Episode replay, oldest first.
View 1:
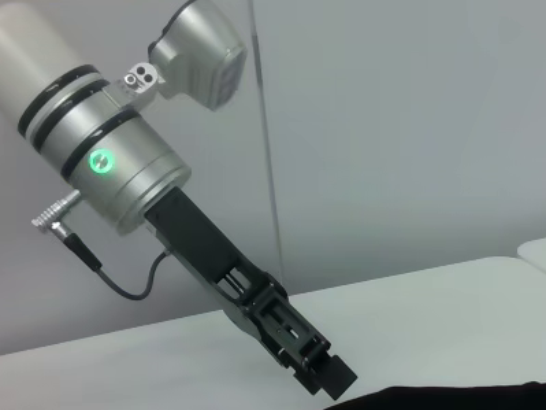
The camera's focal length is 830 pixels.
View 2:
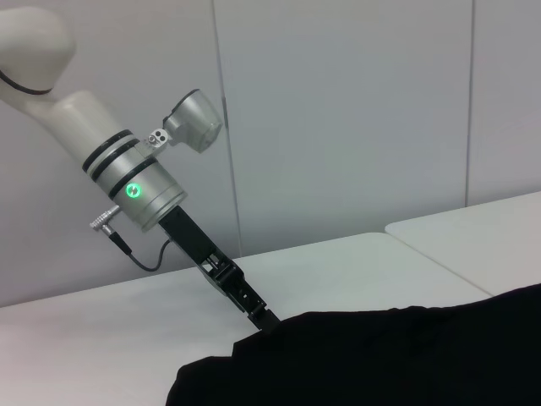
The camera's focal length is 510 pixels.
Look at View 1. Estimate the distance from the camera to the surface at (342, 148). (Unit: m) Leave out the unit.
0.786
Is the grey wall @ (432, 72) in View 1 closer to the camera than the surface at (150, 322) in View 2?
No.
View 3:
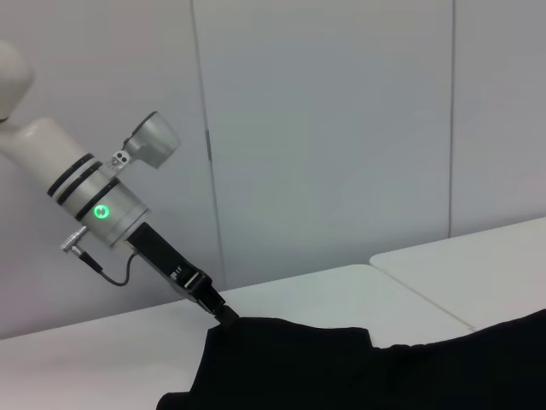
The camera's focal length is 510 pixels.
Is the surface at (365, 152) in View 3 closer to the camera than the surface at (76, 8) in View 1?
No.
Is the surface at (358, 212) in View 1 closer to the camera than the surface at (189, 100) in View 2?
No.
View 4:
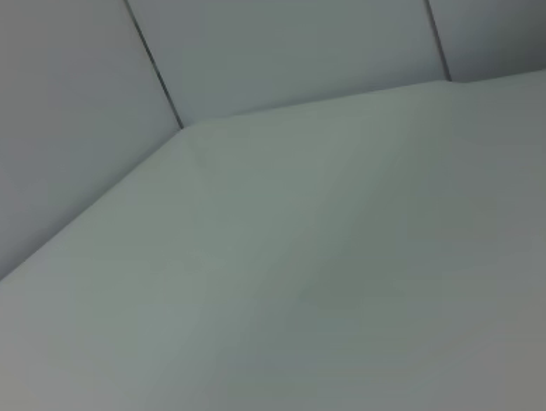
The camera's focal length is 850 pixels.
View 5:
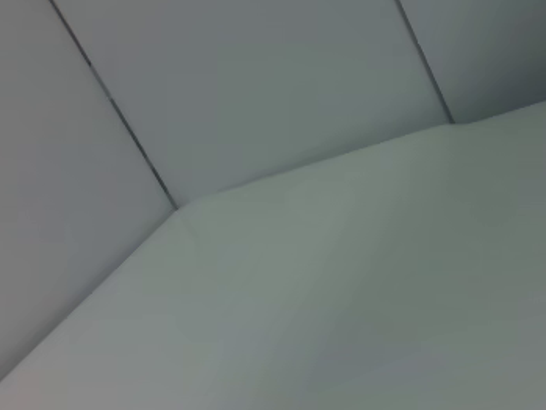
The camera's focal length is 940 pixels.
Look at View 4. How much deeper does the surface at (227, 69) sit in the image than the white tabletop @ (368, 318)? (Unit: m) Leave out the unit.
0.495
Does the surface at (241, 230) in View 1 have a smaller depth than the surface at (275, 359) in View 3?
No.
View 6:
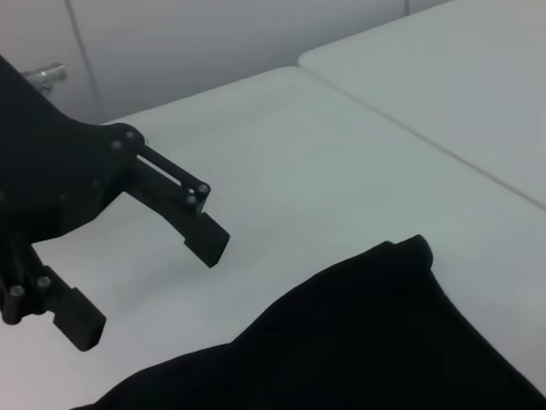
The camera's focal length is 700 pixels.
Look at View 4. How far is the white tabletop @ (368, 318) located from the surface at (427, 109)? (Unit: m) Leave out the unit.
0.373
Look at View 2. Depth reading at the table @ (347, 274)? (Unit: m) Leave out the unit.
0.674
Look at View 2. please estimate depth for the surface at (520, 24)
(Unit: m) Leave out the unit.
0.816
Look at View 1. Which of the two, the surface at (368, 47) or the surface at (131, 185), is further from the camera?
surface at (368, 47)
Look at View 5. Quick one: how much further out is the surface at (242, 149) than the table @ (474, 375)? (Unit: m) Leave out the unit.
0.572
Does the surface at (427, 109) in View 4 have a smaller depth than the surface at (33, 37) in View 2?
No.
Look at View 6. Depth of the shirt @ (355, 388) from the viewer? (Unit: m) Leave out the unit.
0.397
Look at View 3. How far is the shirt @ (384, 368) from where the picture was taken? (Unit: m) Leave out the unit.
0.516
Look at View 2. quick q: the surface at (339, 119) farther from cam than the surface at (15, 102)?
Yes.
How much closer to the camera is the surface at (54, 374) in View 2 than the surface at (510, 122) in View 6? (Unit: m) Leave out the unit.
0.108
